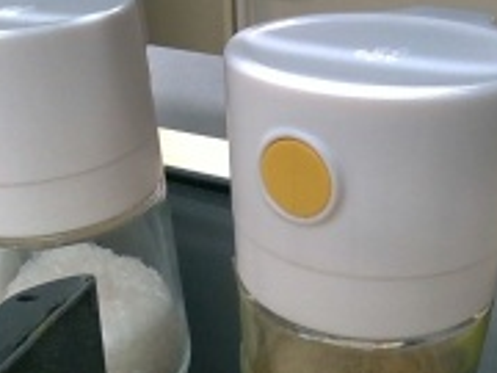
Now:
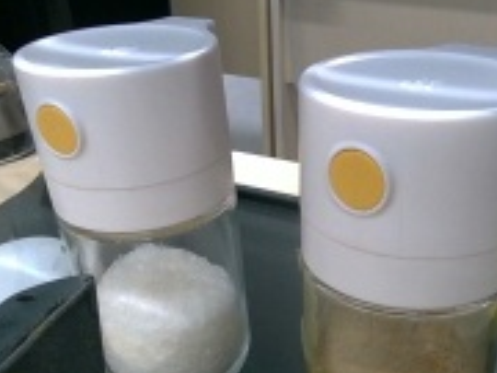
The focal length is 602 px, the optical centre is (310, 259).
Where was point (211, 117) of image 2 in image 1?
[128, 94]
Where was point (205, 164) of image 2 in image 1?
[122, 152]
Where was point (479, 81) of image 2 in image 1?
[454, 51]
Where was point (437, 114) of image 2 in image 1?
[400, 92]
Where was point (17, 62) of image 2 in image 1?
out of view
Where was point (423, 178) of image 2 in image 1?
[383, 176]
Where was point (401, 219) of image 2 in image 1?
[355, 229]
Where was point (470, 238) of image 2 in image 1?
[443, 253]
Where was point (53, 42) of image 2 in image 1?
out of view
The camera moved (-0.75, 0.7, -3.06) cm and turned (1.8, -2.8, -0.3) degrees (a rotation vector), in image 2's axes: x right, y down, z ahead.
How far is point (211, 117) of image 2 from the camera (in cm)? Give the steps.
In image 1: (128, 94)
Lens distortion: small
Corrected for the turn = (128, 94) rotated by (-1.8, 2.8, 0.3) degrees = (162, 115)
Parallax in x = 162 - 211 = -49 px
Pixels from centre = 162 - 310 = -148 px
Depth = (focal length * move right - pixels from centre * move ahead) / parallax = (602 * (-0.75) - (-148) * (-3.06)) / (-49) = (-451.5 - 452.88) / (-49) = -904.38 / (-49) = 18.5 cm
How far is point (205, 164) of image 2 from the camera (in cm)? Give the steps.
In image 1: (122, 152)
Lens distortion: small
Corrected for the turn = (122, 152) rotated by (-1.8, 2.8, 0.3) degrees = (155, 172)
Parallax in x = 155 - 205 = -50 px
Pixels from centre = 155 - 310 = -155 px
Depth = (focal length * move right - pixels from centre * move ahead) / parallax = (602 * (-0.75) - (-155) * (-3.06)) / (-50) = (-451.5 - 474.3) / (-50) = -925.8 / (-50) = 18.5 cm
